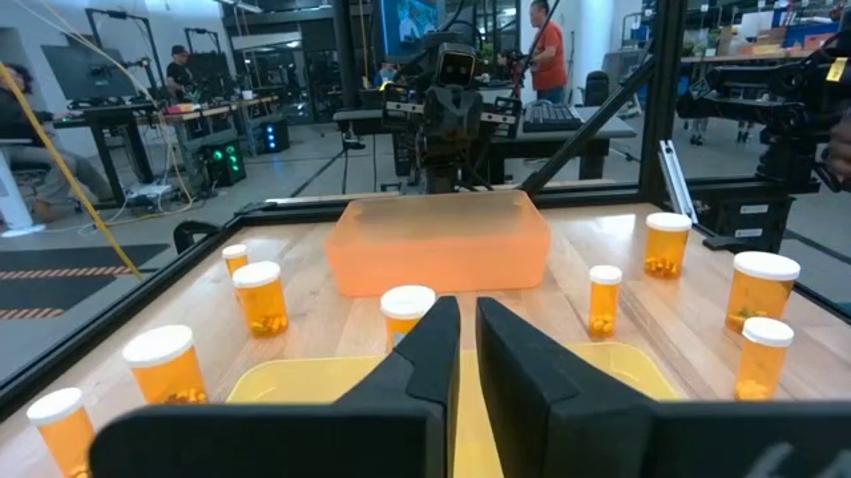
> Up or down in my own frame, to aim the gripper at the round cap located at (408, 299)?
down
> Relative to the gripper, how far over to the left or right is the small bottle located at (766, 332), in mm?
right 212 millimeters
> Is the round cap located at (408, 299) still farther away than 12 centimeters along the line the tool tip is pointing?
yes
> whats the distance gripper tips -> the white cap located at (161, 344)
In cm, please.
29.0 centimeters
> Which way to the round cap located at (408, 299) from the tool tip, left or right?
left
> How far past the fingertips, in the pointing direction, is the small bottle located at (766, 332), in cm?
14.9 centimeters
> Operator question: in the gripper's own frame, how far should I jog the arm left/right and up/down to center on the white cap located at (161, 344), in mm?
left 204 millimeters; down 119 millimeters
